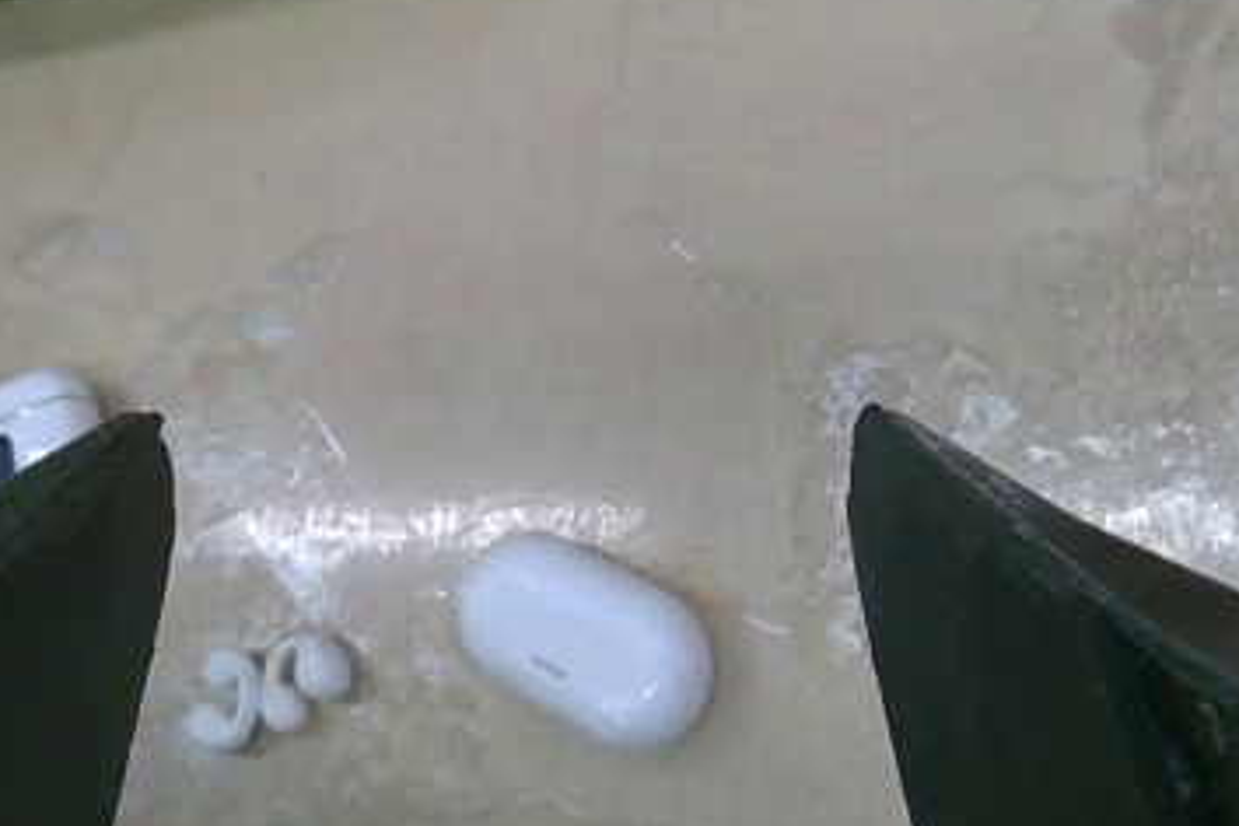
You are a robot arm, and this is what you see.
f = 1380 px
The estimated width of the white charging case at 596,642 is 4 centimetres.
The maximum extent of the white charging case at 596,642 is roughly 7 centimetres.
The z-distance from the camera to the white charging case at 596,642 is 32 centimetres.
